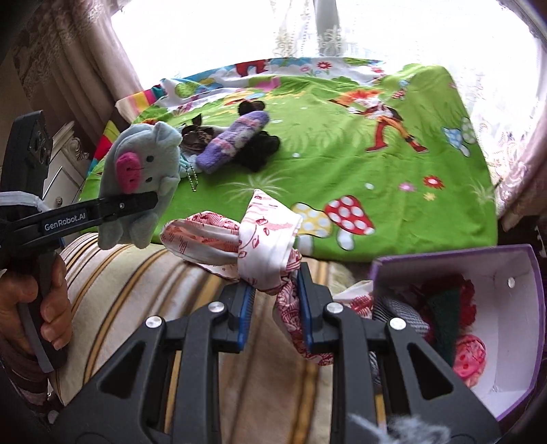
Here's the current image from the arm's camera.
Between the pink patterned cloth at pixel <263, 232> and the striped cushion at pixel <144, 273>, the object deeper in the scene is the striped cushion.
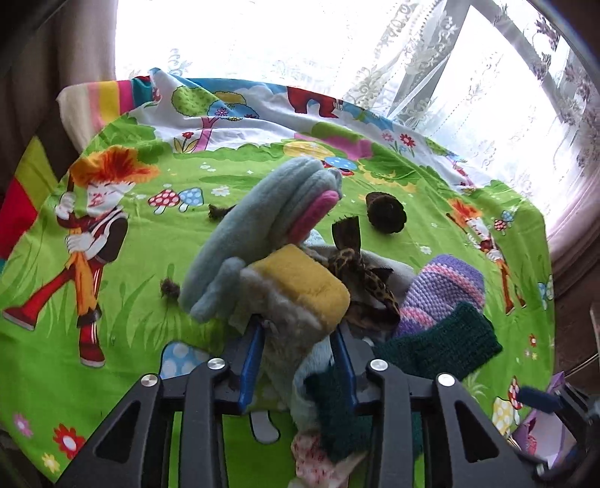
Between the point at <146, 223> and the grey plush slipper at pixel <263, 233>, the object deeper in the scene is the point at <146, 223>.
